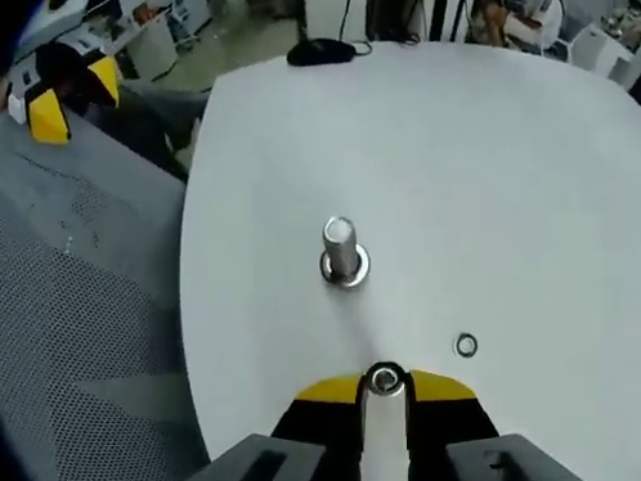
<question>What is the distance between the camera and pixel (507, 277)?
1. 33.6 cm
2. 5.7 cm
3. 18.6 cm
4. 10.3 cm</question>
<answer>3.</answer>
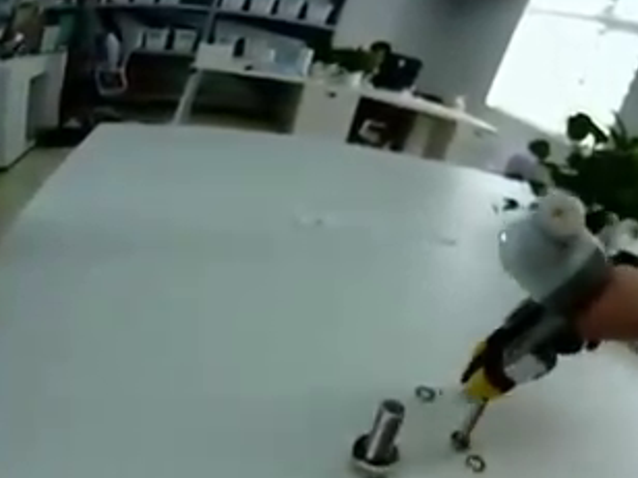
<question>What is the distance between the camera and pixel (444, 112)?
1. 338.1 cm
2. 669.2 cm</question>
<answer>1.</answer>
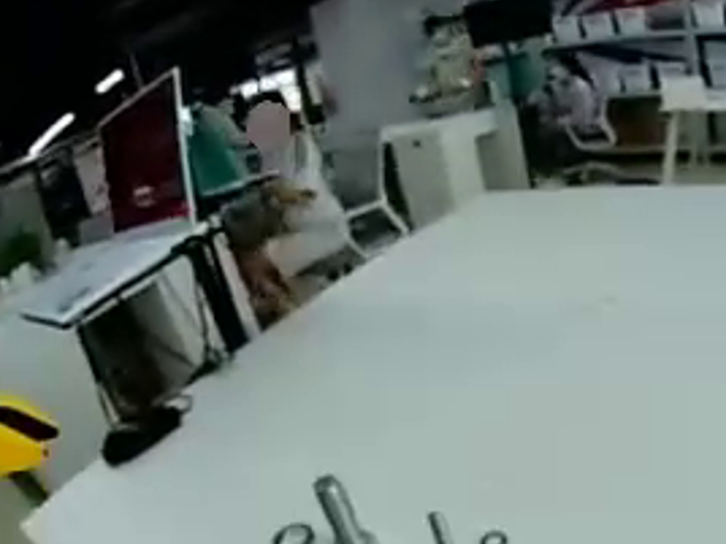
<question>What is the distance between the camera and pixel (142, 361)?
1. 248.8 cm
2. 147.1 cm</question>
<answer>1.</answer>
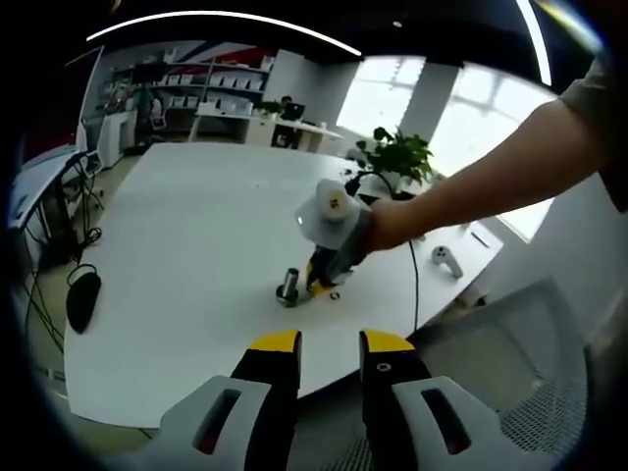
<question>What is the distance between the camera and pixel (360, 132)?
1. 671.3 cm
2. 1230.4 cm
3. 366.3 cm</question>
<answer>3.</answer>
